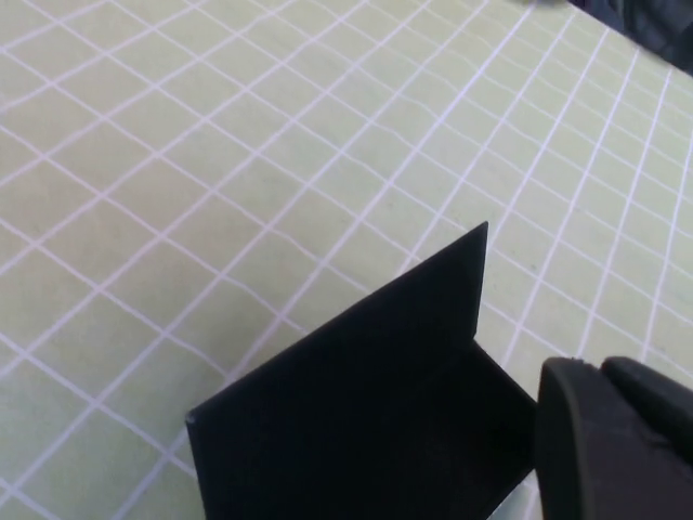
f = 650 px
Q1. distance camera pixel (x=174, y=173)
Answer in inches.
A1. 15.4in

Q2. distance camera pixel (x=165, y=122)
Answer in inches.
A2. 16.3in

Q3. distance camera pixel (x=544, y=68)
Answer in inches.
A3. 23.6in

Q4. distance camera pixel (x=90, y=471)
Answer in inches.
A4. 10.7in

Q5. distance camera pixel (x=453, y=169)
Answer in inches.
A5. 18.6in

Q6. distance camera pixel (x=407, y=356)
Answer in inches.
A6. 11.7in

